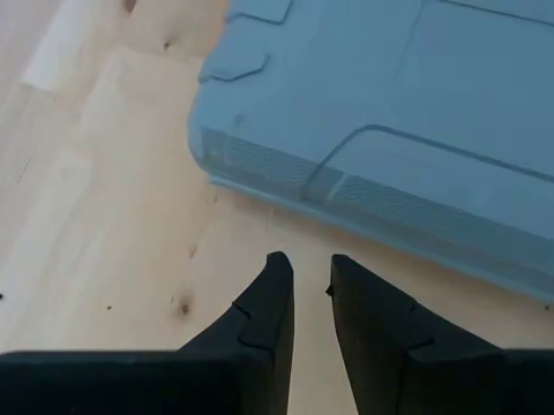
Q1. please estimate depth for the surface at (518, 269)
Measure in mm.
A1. 107 millimeters

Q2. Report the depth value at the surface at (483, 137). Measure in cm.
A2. 10.5 centimeters

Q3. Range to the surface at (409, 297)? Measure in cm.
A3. 7.8 centimeters

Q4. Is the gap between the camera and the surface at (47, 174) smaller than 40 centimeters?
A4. yes

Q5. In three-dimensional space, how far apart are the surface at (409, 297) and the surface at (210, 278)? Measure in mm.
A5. 100 millimeters

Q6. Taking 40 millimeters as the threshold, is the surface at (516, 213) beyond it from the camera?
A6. yes

